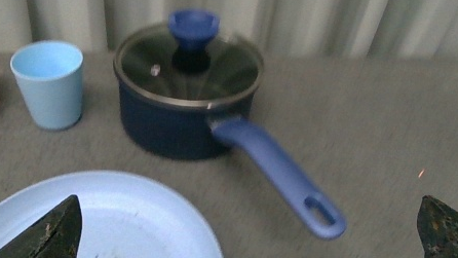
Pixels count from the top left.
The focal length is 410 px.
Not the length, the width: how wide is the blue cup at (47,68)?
0.066 meters.

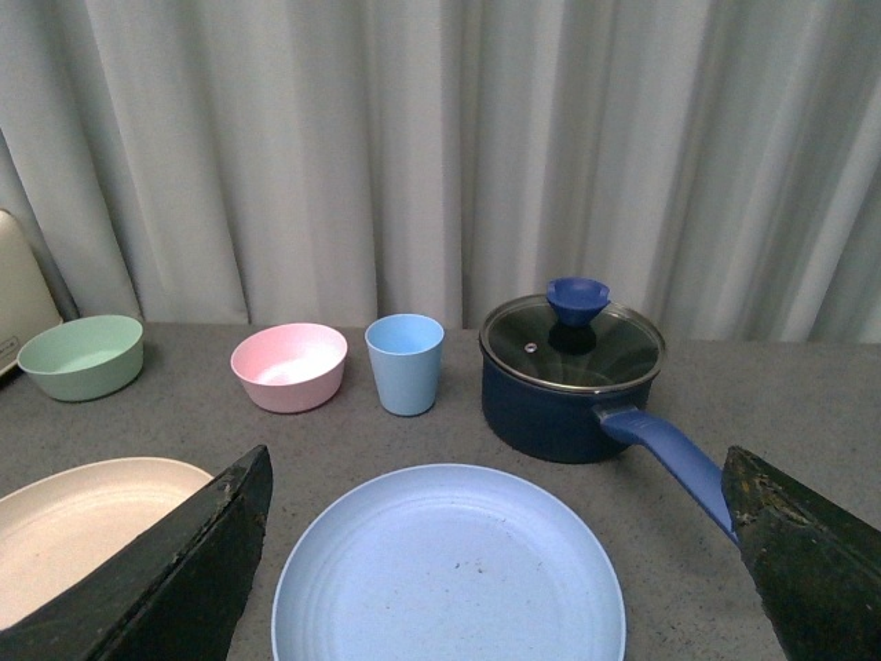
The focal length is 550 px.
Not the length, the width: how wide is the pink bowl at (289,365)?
0.114 meters.

